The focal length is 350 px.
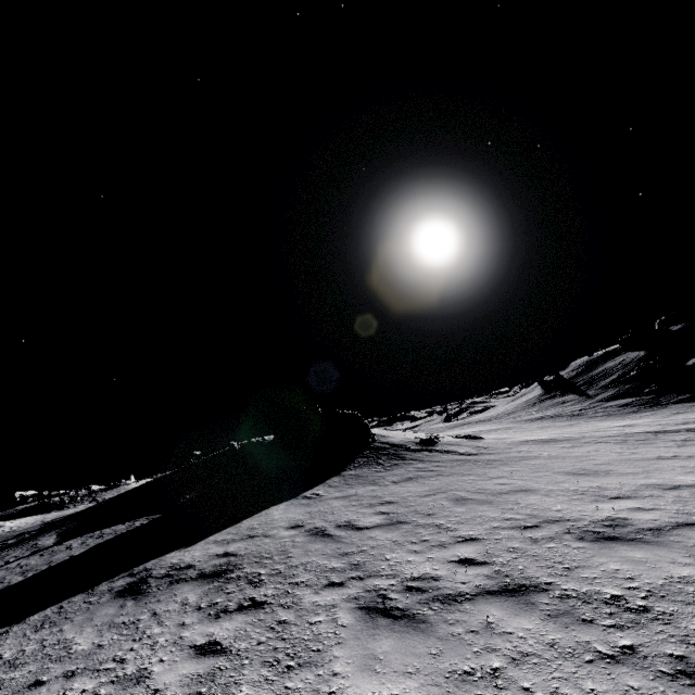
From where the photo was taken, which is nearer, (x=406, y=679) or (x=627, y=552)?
(x=406, y=679)

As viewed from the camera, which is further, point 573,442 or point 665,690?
point 573,442

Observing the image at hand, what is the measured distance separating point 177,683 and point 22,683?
2580 millimetres

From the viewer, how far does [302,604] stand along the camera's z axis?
5.34m

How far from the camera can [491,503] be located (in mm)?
9102

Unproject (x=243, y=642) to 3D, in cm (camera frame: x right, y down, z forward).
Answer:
(-138, 393, 464)

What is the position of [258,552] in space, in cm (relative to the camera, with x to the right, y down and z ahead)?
(-209, 483, 820)

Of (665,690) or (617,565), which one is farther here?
(617,565)

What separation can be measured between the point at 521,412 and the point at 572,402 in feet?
26.3

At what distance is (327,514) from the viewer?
10477 millimetres

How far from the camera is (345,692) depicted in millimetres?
3406

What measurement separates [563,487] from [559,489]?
27 cm

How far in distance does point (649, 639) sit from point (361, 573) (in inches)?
156

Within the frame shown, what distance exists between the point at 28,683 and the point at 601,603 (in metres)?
7.49

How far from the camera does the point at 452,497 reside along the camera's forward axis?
33.4 ft

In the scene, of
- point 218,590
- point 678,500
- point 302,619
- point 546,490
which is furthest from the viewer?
point 546,490

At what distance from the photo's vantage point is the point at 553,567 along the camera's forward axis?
527cm

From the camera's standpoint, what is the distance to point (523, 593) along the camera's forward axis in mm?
4676

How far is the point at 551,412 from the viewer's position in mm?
45000

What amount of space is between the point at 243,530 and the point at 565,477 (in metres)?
9.97

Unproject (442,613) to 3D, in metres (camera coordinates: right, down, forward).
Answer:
(1.23, 3.45, 4.51)

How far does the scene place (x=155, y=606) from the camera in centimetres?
638

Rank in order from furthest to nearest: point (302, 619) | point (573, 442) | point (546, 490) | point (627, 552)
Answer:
point (573, 442) > point (546, 490) > point (627, 552) > point (302, 619)
